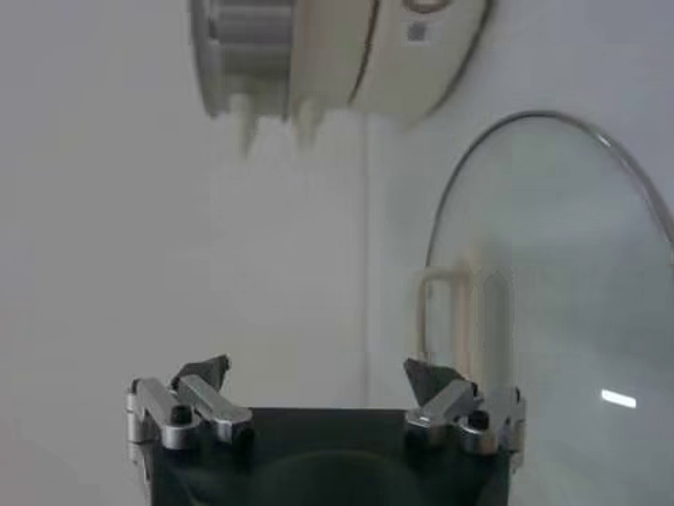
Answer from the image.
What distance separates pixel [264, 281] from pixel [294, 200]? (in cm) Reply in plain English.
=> Close to 13.3 centimetres.
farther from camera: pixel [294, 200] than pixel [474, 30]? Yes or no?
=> Yes
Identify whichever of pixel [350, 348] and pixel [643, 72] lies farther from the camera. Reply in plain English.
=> Pixel [350, 348] is more distant.
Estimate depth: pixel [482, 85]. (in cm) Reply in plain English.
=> 36.1 centimetres.
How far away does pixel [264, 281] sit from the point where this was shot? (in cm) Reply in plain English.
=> It's roughly 68.5 centimetres from the lens.
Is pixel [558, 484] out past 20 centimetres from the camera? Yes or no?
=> Yes
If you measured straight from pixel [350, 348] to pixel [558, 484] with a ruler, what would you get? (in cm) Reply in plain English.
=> About 43.5 centimetres, straight-line.
